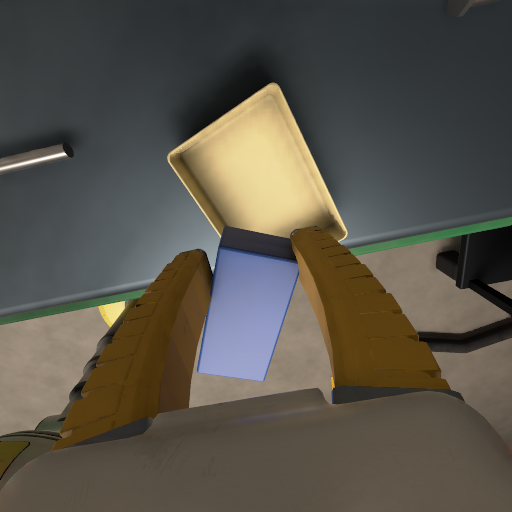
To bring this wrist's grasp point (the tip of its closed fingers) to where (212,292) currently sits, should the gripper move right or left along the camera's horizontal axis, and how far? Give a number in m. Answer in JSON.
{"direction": "left", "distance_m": 0.023}

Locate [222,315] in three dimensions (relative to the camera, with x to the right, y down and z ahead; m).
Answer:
(-0.021, 0.038, 0.163)

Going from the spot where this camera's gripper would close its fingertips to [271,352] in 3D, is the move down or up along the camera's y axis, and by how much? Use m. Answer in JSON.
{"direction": "down", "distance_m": 0.063}

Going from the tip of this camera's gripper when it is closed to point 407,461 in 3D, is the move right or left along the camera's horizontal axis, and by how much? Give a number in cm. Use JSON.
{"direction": "right", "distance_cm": 2.4}

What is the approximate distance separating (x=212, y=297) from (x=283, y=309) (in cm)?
4.5

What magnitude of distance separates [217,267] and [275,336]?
62 mm

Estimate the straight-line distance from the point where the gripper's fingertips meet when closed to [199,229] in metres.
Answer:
0.273

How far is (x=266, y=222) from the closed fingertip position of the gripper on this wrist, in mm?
256

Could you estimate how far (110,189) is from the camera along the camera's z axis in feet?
1.291

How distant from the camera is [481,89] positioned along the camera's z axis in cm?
35.3

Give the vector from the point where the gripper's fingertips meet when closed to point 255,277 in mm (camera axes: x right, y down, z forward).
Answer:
(3, 9, -16)

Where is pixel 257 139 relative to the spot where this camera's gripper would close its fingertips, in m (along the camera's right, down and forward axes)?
(0.005, -0.170, 0.200)

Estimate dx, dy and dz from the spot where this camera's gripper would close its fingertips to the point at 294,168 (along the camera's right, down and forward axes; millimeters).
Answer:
(61, -134, 217)

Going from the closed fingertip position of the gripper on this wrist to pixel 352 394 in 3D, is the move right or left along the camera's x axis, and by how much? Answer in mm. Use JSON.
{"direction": "right", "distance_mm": 24}

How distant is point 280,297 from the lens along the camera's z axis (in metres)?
0.159

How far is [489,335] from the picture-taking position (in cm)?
150.9

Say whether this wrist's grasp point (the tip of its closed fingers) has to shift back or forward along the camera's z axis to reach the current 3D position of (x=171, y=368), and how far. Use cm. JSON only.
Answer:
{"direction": "back", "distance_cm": 8.2}

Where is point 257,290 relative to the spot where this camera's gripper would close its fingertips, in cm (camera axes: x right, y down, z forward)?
(0.4, 1.8, -1.2)

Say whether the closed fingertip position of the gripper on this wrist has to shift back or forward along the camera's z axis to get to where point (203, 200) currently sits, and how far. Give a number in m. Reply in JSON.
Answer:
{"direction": "forward", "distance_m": 0.203}

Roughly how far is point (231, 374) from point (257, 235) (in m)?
0.101
